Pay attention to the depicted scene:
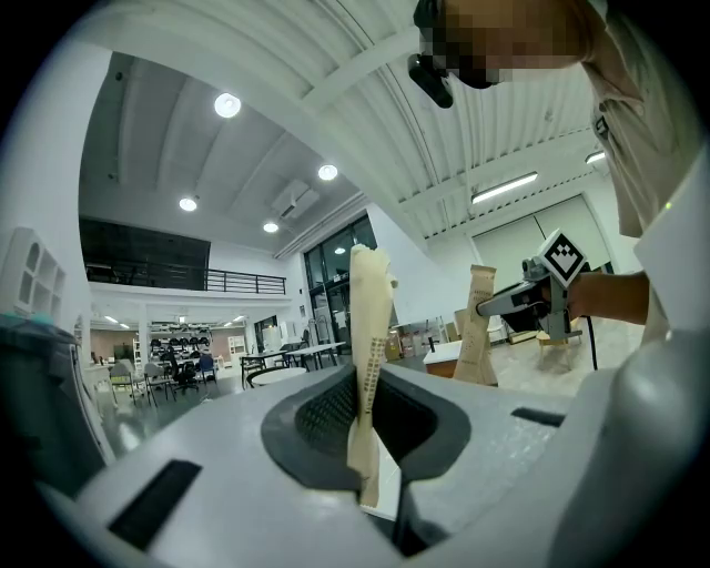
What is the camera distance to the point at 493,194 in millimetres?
1936

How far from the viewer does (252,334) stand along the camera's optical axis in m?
8.905

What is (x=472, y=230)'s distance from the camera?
359.6cm

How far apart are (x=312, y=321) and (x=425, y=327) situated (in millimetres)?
4387

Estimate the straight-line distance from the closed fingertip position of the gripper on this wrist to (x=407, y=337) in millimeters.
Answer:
4046

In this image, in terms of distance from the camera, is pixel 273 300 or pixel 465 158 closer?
pixel 465 158

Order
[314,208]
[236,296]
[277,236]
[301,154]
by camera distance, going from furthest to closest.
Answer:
[277,236] → [314,208] → [236,296] → [301,154]

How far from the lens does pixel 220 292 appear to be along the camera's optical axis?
4.706m

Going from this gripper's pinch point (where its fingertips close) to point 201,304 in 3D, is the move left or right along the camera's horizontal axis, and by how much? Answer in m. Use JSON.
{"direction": "left", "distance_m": 4.843}

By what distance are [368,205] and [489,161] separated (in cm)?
391.9

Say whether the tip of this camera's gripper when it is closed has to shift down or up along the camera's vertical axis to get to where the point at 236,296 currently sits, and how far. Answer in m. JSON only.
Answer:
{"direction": "down", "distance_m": 0.468}

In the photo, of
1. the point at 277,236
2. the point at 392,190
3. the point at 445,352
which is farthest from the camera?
the point at 277,236

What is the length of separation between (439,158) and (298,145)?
171.52 inches

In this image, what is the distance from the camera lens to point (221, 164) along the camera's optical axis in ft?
12.228

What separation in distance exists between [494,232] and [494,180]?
5.655 ft

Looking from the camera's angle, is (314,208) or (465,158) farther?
(314,208)

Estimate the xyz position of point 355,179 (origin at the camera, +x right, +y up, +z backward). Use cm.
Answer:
(-0.3, 106.2, -157.2)

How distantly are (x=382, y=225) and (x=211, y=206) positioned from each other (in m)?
6.342

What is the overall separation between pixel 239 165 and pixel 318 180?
2680mm

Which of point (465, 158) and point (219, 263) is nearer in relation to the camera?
point (465, 158)

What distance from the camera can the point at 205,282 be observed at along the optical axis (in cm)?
473.8

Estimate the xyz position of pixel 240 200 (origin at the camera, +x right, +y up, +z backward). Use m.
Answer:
(-4.279, 3.034, -5.139)

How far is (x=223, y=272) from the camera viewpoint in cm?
522.5

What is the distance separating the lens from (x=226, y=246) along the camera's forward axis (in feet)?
18.541

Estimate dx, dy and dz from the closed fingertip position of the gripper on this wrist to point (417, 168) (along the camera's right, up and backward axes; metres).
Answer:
(0.777, 1.504, -1.715)

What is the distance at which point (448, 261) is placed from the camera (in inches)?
152.30

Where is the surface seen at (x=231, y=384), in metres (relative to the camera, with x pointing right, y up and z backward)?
(-3.264, -2.691, -3.401)
